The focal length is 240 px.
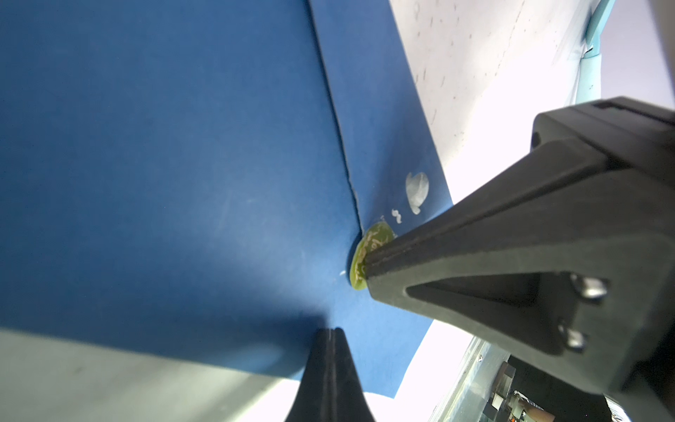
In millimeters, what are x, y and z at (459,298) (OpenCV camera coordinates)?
(50, 33, 92)

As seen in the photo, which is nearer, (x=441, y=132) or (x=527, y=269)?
(x=527, y=269)

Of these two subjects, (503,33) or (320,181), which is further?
(503,33)

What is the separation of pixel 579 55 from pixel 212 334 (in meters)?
0.45

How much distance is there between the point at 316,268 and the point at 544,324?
0.08 metres

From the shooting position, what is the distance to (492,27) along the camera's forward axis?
0.13m

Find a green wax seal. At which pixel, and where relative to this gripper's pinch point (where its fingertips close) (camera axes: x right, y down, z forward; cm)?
(372,241), offset (1.7, -3.7, 0.6)

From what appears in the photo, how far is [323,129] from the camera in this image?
0.237 ft

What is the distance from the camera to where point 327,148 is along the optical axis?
7.5 cm

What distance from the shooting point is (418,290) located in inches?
3.71

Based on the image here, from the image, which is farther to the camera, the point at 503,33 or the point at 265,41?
the point at 503,33

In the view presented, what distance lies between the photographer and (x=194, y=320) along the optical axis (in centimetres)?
6.2

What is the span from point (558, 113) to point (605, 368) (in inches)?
3.28

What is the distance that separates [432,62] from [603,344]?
106 mm

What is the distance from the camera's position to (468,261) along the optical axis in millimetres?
73

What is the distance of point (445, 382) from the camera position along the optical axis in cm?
27.2

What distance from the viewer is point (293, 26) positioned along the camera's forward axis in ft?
0.19

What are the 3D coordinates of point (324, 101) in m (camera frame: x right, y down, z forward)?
(-0.002, -0.030, 0.070)
